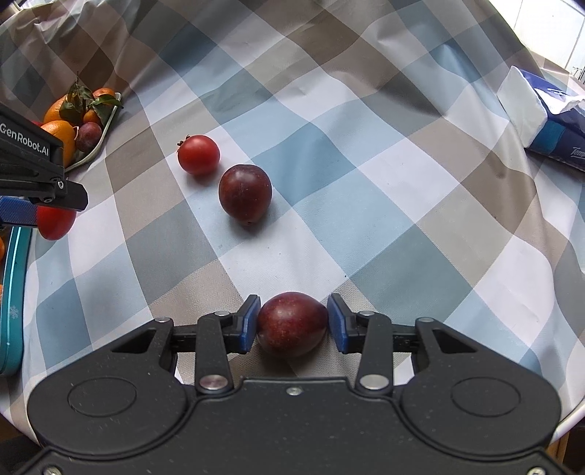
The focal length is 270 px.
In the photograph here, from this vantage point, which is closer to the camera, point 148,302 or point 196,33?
point 148,302

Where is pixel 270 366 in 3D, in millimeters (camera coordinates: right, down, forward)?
(-15, 74, 148)

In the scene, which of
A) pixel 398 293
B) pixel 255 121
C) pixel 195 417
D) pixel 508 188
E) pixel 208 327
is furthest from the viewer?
pixel 255 121

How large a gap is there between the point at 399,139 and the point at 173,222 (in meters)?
0.205

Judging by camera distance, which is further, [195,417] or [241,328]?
[241,328]

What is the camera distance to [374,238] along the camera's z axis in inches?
7.12

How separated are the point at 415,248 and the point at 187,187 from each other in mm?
185

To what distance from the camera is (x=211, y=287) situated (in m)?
0.174

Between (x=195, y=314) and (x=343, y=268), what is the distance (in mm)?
101

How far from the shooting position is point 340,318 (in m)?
0.104

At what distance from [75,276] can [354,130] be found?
0.933 ft

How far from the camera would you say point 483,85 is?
241 mm

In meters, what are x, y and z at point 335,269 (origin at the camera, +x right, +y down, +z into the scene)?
(0.025, 0.019, 0.174)

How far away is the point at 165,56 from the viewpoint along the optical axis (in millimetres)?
278

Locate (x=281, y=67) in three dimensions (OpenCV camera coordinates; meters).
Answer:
(-0.016, -0.187, 0.255)

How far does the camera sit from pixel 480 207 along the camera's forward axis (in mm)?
184

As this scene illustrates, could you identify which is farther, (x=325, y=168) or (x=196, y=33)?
(x=196, y=33)

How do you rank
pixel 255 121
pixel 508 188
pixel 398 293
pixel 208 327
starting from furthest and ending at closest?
pixel 255 121, pixel 508 188, pixel 398 293, pixel 208 327

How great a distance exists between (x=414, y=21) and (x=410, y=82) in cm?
10.2

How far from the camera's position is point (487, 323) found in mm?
144

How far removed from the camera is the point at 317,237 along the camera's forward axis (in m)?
0.185

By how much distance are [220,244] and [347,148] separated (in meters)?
0.129

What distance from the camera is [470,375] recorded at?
0.052 meters
